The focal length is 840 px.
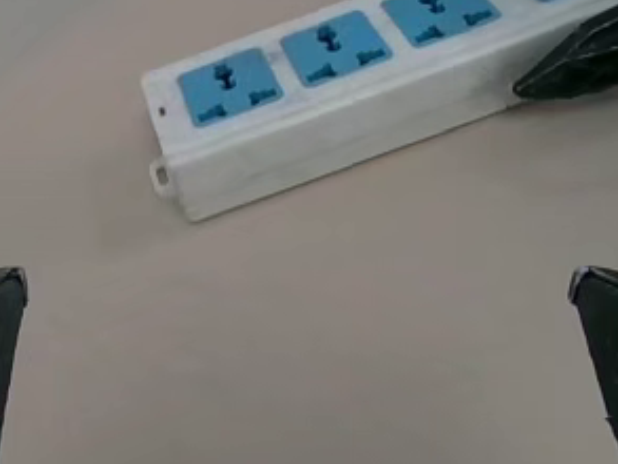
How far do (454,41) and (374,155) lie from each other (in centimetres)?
4.8

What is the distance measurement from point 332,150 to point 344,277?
0.149 ft

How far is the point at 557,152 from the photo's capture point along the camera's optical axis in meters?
0.30

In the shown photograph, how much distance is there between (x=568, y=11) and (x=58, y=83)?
0.696 feet

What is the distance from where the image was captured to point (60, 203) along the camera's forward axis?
0.32 m

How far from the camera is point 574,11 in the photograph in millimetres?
290

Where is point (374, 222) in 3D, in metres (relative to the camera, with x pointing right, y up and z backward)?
(0.022, 0.003, -0.295)

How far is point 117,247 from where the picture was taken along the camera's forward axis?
30.0 centimetres

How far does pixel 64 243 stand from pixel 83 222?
11 millimetres

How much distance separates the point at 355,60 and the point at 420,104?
0.03 meters

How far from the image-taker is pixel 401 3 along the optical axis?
30.6 cm

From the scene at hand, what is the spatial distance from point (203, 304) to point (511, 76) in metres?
0.13

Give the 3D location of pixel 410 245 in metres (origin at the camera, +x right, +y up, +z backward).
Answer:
(0.034, -0.005, -0.287)

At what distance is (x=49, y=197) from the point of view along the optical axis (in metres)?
0.32

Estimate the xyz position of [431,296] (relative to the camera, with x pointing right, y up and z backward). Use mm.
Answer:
(39, -21, -274)

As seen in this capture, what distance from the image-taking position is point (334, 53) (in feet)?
0.96

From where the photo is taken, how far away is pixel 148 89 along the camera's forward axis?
0.985 ft

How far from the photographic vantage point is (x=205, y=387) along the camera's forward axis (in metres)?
0.26
